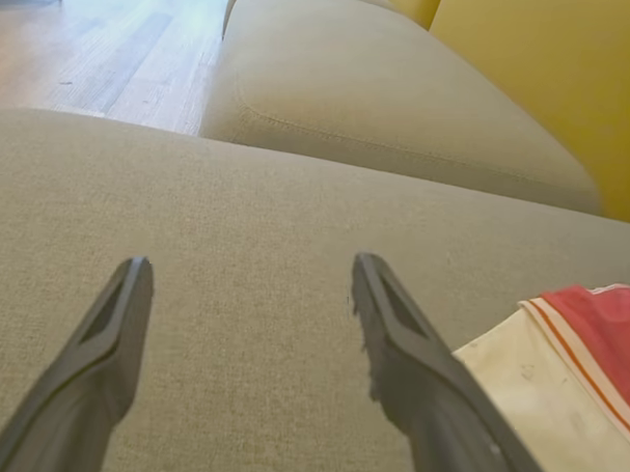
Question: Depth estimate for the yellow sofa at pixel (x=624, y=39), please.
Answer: Roughly 33.3 inches.

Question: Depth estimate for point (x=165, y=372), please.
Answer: Roughly 8.8 inches.

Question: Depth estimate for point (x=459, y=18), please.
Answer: Roughly 56.7 inches.

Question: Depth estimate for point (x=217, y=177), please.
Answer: Roughly 15.1 inches.

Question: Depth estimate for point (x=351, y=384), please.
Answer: Roughly 9.8 inches.

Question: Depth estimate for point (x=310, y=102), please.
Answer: Roughly 26.6 inches.

